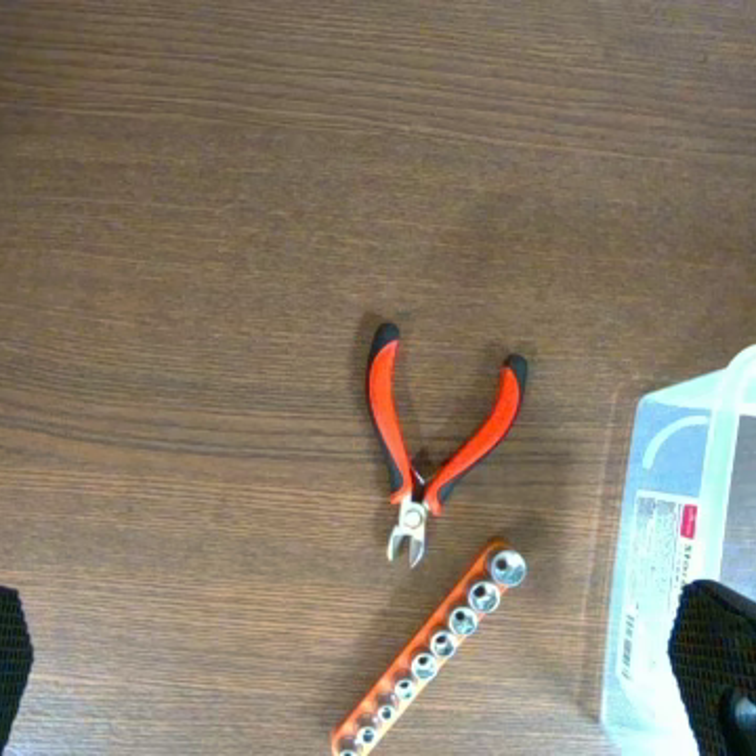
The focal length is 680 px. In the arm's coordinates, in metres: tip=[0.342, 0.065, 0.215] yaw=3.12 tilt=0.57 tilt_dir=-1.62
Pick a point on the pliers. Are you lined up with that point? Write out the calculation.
Pliers: pixel (421, 494)
Spot straight below the gripper: (344, 508)
Gap right in the picture ~ 0.035 m
Gap up in the picture ~ 0.007 m
Picture right, in the arm's axes = (cos(yaw), sin(yaw)) = (cos(3.12), sin(3.12)) = (-1.000, 0.022)
Picture up, in the arm's axes = (-sin(yaw), cos(yaw)) = (-0.022, -1.000)
Move = gap right * picture right + gap up * picture up = 0.035 * (-1.000, 0.022) + 0.007 * (-0.022, -1.000) = (-0.035, -0.006) m
Target = tip + move = (0.342, 0.065) + (-0.035, -0.006) = (0.307, 0.059) m
Length of the move = sqrt((-0.035)**2 + (-0.006)**2) = 0.036 m
Lined up (within 0.02 m)? 0.036 >= 0.02, so no
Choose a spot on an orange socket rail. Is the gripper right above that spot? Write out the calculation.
Orange socket rail: pixel (379, 710)
Spot straight below the gripper: (344, 508)
Gap right in the picture ~ 0.016 m
Gap up in the picture ~ -0.089 m
Picture right, in the arm's axes = (cos(yaw), sin(yaw)) = (cos(3.12), sin(3.12)) = (-1.000, 0.022)
Picture up, in the arm's axes = (-sin(yaw), cos(yaw)) = (-0.022, -1.000)
Move = gap right * picture right + gap up * picture up = 0.016 * (-1.000, 0.022) + (-0.089) * (-0.022, -1.000) = (-0.014, 0.089) m
Target = tip + move = (0.342, 0.065) + (-0.014, 0.089) = (0.328, 0.154) m
Length of the move = sqrt((-0.014)**2 + 0.089**2) = 0.090 m
Lined up (within 0.02 m)? 0.090 >= 0.02, so no
